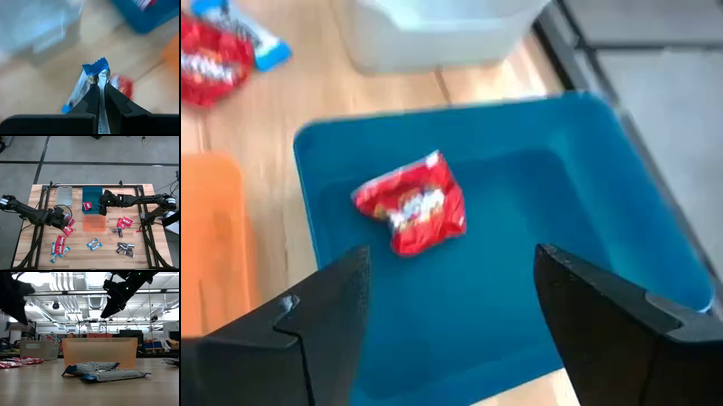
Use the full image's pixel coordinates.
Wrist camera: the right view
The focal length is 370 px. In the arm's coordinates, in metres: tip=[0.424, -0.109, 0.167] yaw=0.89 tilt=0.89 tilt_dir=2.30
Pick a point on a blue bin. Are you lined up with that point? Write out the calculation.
Blue bin: at (634, 236)
Where the gripper would land if lowered vertically: (396, 345)
Gap right in the picture ≈ 0.189 m
Gap up in the picture ≈ 0.086 m
Picture right, in the arm's axes = (cos(yaw), sin(yaw)) = (cos(0.89), sin(0.89)) = (0.629, 0.777)
Picture up, in the arm's axes = (-sin(yaw), cos(yaw)) = (-0.777, 0.629)
Move = gap right × picture right + gap up × picture up = 0.189 × (0.629, 0.777) + 0.086 × (-0.777, 0.629) = (0.052, 0.201) m
Target = tip + move = (0.424, -0.109) + (0.052, 0.201) = (0.476, 0.092) m
Distance to move = √(0.052² + 0.201²) = 0.208 m
Lined up (within 0.02 m)? 0.208 ≥ 0.02, so no
